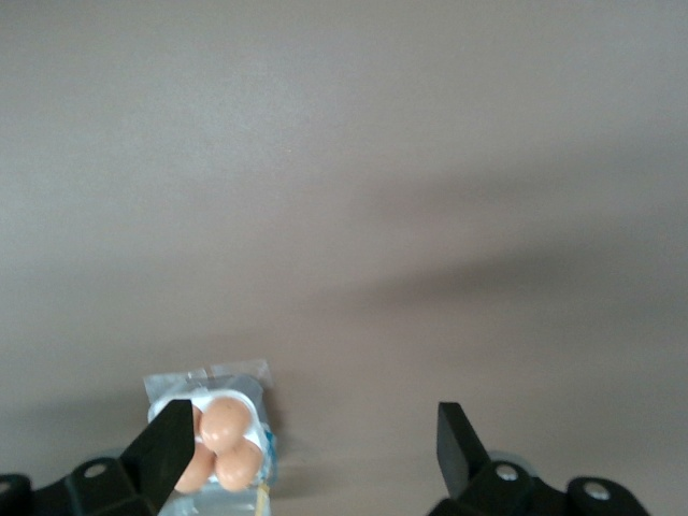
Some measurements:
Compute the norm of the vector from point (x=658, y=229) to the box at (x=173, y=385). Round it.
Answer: 0.45 metres.
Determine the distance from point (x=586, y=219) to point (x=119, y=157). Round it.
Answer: 0.39 metres.
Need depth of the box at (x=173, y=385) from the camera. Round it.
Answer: 0.41 metres.
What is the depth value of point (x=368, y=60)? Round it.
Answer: 0.32 metres.
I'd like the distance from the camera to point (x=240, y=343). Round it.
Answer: 0.39 metres.
